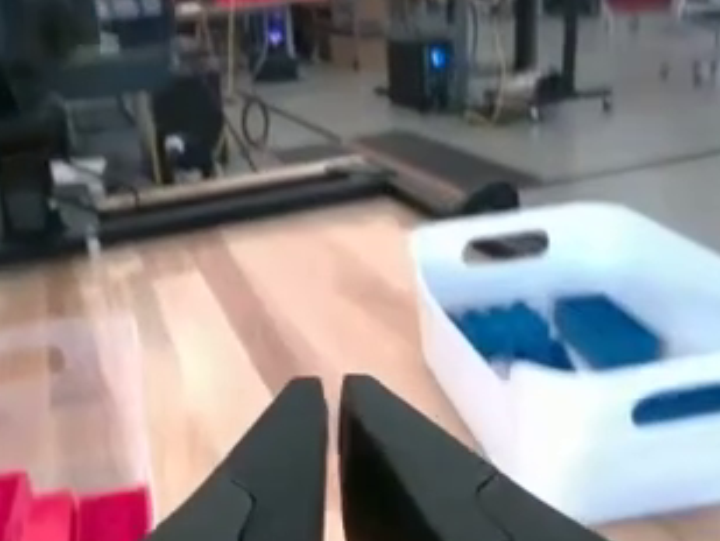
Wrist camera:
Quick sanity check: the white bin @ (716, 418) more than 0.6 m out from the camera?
no
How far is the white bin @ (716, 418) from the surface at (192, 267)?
0.444 m
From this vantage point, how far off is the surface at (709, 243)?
3.071 m
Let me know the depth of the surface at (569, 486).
0.336 m
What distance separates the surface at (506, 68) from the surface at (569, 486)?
5.200 m
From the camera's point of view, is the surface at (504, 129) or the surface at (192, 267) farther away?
the surface at (504, 129)
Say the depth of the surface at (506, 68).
5.253 m
